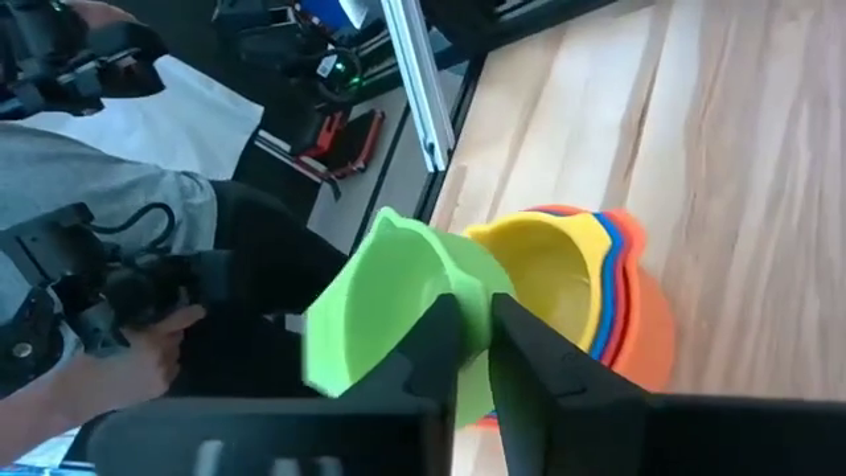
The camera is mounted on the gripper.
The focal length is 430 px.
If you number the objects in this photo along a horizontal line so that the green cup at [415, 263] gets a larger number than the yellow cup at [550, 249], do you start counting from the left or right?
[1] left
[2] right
[2]

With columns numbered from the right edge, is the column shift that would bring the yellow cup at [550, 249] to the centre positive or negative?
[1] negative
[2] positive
[2]

